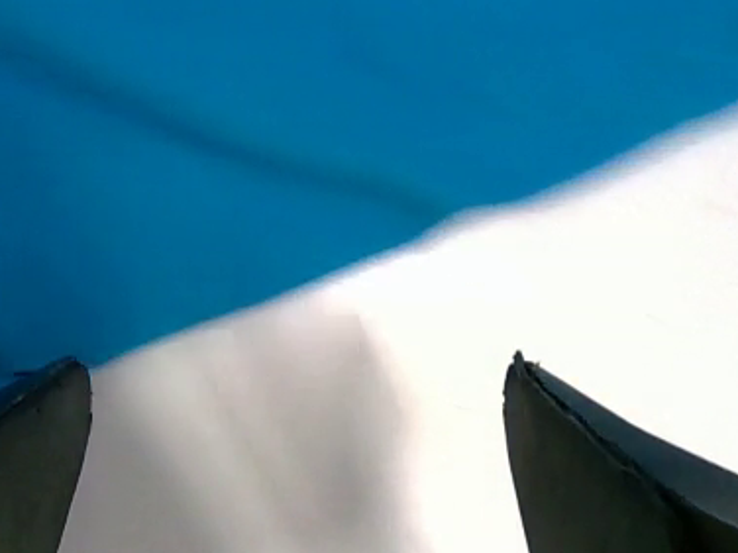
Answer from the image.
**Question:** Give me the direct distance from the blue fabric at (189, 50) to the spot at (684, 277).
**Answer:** About 15.1cm

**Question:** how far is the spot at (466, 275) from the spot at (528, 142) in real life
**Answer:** About 3.9cm

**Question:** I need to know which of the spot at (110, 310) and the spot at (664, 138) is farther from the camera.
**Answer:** The spot at (664, 138)

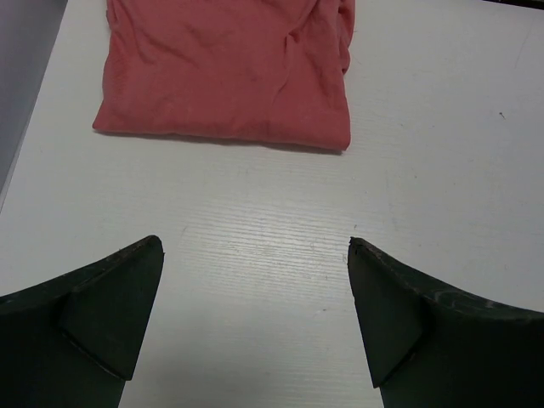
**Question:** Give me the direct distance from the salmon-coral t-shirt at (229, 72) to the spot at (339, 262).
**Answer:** About 21.2cm

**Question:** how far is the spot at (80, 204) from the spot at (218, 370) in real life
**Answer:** About 19.7cm

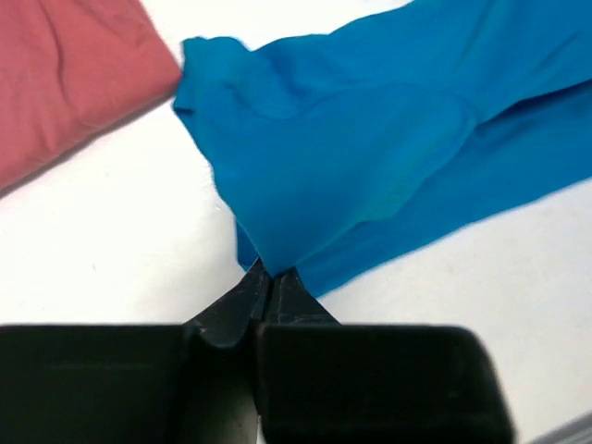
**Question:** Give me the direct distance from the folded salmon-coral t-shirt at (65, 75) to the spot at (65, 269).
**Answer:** About 16.2cm

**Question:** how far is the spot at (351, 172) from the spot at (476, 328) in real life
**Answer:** About 21.4cm

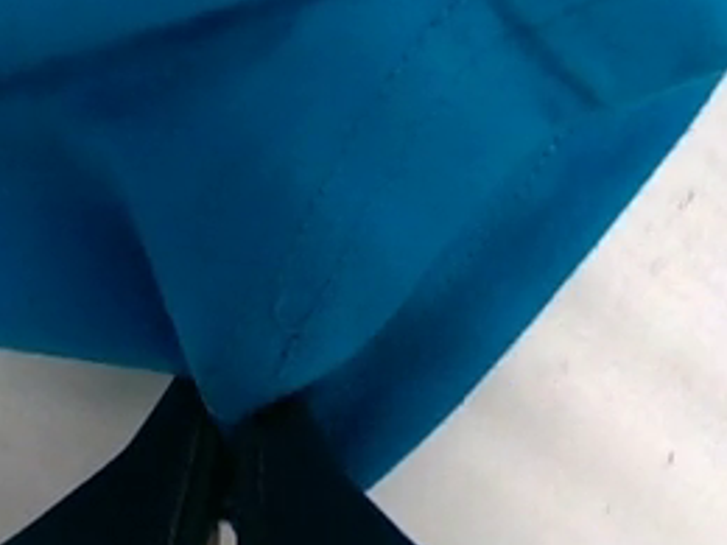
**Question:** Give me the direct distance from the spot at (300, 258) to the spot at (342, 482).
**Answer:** About 5.0cm

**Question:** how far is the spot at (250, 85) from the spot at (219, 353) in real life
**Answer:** About 3.5cm

